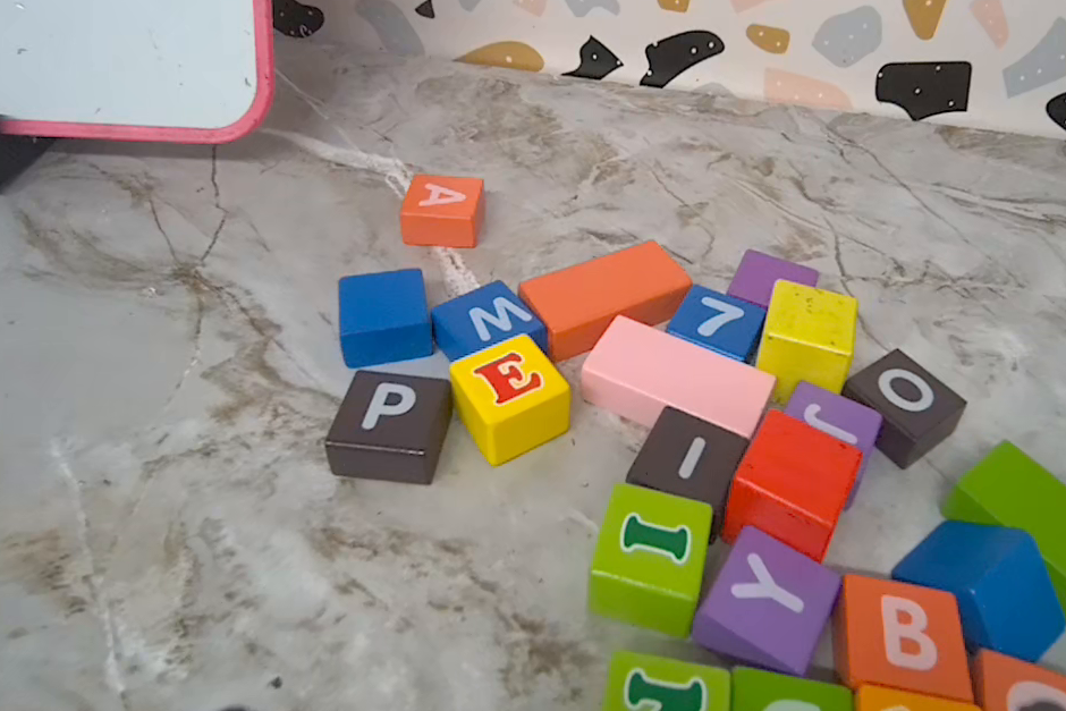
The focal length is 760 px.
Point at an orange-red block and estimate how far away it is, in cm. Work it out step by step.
Location: (637, 285)
Opposite edges: (543, 321), (685, 271)
Apparent size = sqrt((685 - 543)^2 + (321 - 271)^2) = 151 px
Real size ≈ 5.8 cm
Distance = focal length * real size / apparent size = 760 * 5.8 / 151 = 29.2 cm
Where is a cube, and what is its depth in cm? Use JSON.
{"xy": [668, 701], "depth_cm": 17.2}
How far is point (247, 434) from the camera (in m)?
0.24
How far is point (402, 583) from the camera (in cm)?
20.8
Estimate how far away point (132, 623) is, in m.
0.19
